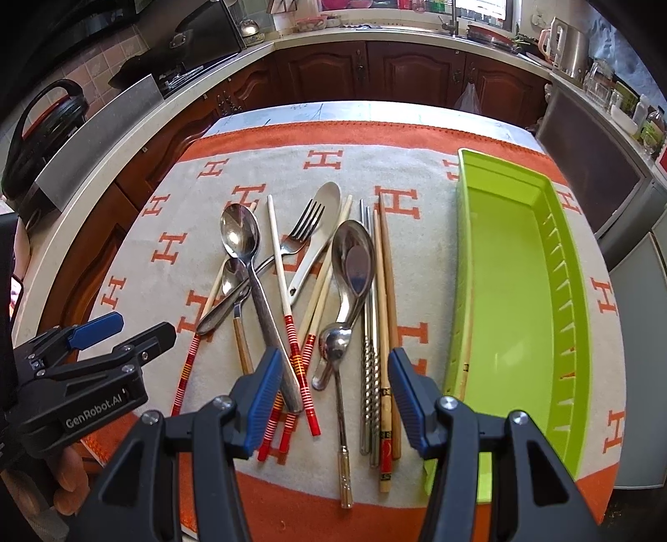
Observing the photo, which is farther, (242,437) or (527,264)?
(527,264)

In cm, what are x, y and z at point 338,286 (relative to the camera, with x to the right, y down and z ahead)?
(0.3, -0.1, 20.7)

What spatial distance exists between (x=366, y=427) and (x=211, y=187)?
1.100 feet

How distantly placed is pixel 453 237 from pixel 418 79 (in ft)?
2.92

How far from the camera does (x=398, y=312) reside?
7.62 inches

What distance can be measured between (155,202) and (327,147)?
0.913 ft

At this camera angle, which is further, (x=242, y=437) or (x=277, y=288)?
(x=277, y=288)

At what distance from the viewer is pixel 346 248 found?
194mm

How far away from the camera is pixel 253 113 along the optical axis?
0.42 m

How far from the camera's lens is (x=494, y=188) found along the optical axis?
23.2cm

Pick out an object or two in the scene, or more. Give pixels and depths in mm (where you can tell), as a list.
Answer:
- lime-green tray (575, 333)
- fork (306, 222): 234 mm
- large steel spoon (239, 237): 227 mm
- white ladle spoon (331, 199): 222 mm

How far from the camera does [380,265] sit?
0.21 meters

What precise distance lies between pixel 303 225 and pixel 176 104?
0.48 meters

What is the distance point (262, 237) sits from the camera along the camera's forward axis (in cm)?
24.5

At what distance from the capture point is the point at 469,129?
320 mm

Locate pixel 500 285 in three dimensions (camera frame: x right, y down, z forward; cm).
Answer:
(14.6, -0.2, 19.0)

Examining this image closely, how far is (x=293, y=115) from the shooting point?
1.256ft

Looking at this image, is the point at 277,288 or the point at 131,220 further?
the point at 131,220
